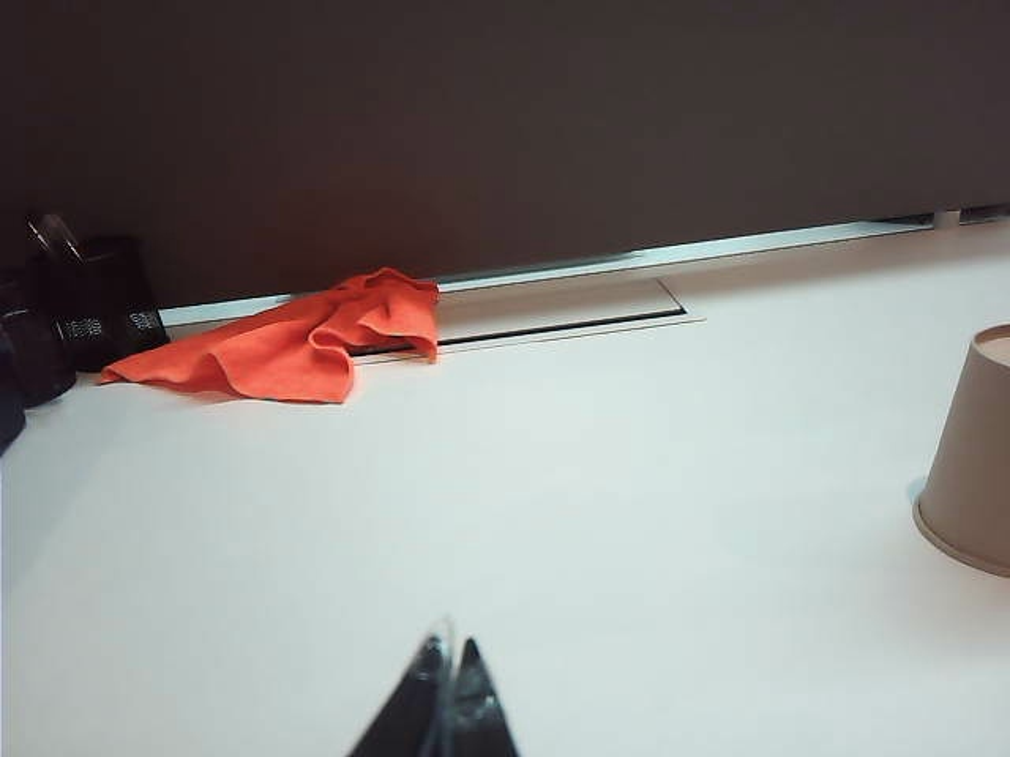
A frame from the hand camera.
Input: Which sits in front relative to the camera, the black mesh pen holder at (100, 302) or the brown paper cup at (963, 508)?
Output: the brown paper cup
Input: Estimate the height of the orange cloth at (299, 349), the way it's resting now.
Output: 1.3in
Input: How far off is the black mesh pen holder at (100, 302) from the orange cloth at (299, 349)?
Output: 6.9in
